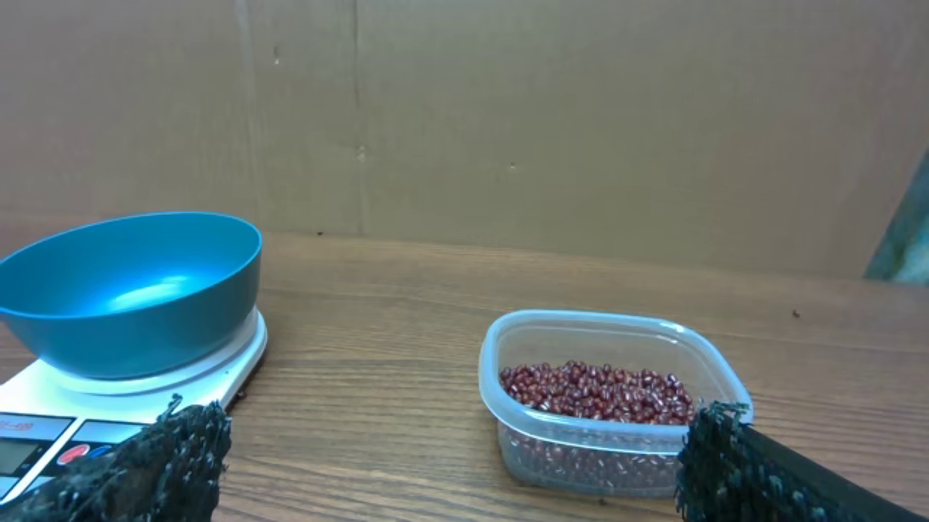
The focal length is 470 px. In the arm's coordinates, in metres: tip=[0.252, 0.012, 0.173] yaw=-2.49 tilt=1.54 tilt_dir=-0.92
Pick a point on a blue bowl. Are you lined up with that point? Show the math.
Blue bowl: at (131, 287)
Where the gripper would land if lowered vertically: below the image
Gap right in the image ≈ -0.273 m
Gap up in the image ≈ 0.271 m
Image right, in the arm's axes = (cos(yaw), sin(yaw)) = (cos(-2.49), sin(-2.49)) = (-0.795, -0.606)
Image up, in the arm's axes = (-sin(yaw), cos(yaw)) = (0.606, -0.795)
Move = gap right × image right + gap up × image up = -0.273 × (-0.795, -0.606) + 0.271 × (0.606, -0.795) = (0.381, -0.050) m
New position = tip + move = (0.252, 0.012) + (0.381, -0.050) = (0.633, -0.038) m
Length of the move = √(0.381² + (-0.050)²) = 0.384 m
Lined up (within 0.02 m)? 0.384 ≥ 0.02, so no
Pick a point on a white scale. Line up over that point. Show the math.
White scale: at (60, 413)
Where the gripper would land if lowered vertically: below the image
Gap right in the image ≈ -0.252 m
Gap up in the image ≈ 0.156 m
Image right, in the arm's axes = (cos(yaw), sin(yaw)) = (cos(-2.49), sin(-2.49)) = (-0.795, -0.606)
Image up, in the arm's axes = (-sin(yaw), cos(yaw)) = (0.606, -0.795)
Move = gap right × image right + gap up × image up = -0.252 × (-0.795, -0.606) + 0.156 × (0.606, -0.795) = (0.295, 0.029) m
New position = tip + move = (0.252, 0.012) + (0.295, 0.029) = (0.547, 0.041) m
Length of the move = √(0.295² + 0.029²) = 0.296 m
Lined up before the move (within 0.02 m)? 0.296 ≥ 0.02, so no
